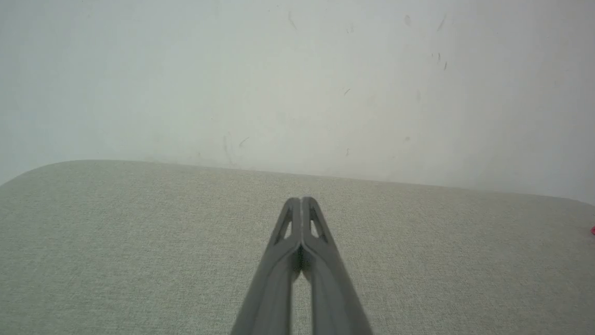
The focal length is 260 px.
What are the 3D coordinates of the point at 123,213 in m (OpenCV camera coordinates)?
(-0.204, 0.053, 0.306)

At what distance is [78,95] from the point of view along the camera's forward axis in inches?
19.44

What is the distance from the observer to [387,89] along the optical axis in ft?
1.610

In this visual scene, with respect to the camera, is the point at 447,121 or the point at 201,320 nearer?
the point at 201,320

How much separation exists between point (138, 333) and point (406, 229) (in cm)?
28.9

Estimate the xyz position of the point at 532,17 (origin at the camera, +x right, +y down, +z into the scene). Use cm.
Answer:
(43.9, -28.0, 43.5)

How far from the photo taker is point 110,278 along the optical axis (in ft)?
0.731

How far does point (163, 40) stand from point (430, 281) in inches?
21.19

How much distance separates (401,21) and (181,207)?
46.4cm

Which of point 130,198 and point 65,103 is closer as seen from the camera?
point 130,198

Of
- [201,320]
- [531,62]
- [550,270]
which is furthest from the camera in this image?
[531,62]

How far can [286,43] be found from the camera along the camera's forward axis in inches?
17.89

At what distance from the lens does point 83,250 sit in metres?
0.248

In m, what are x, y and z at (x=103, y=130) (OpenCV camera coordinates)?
(-0.394, -0.074, 0.526)

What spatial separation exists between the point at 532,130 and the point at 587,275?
1.252ft

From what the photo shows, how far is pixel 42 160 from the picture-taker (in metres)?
0.555

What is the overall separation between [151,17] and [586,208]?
856 millimetres

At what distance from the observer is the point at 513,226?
0.351 m

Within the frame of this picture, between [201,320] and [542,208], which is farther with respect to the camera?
[542,208]

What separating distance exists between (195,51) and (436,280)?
1.639ft

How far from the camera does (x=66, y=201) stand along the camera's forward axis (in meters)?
0.321

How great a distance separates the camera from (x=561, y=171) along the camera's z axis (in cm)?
58.1

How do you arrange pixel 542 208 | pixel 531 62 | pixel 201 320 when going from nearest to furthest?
pixel 201 320
pixel 542 208
pixel 531 62
